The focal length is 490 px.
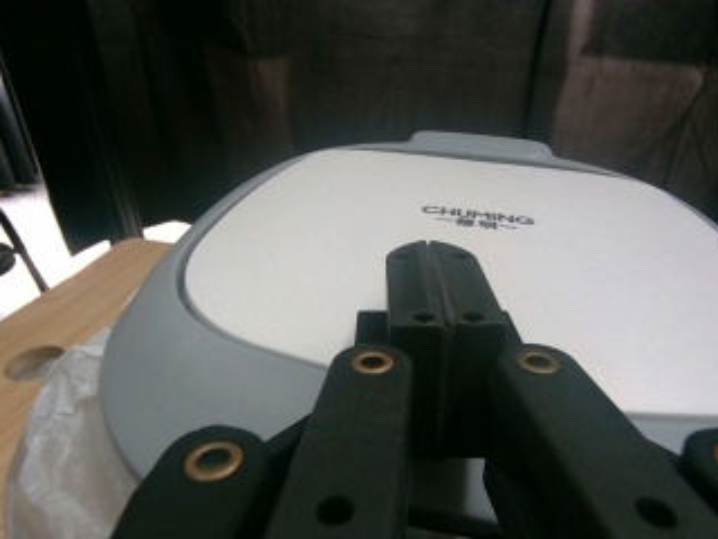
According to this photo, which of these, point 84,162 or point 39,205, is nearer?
point 84,162

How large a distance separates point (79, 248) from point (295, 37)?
0.891 m

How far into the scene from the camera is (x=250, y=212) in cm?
17.6

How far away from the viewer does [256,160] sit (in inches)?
58.38

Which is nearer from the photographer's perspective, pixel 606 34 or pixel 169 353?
pixel 169 353

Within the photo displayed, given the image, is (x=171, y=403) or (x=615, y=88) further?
(x=615, y=88)

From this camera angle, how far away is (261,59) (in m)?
1.324

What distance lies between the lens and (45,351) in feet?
1.589

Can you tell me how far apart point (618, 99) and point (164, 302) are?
49.58 inches

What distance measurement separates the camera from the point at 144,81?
1461 mm

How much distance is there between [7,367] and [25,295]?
1370mm

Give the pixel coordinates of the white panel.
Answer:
[604,279]

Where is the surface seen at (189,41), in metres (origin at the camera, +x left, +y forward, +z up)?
(0.468, 1.368, 0.631)

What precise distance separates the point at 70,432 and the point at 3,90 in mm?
2636

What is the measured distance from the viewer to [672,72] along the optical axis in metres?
1.055

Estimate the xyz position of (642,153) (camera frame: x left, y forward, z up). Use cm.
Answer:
(-69.3, 115.2, 28.2)

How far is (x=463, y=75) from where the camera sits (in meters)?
1.191

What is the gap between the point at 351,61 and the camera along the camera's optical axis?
1.259m
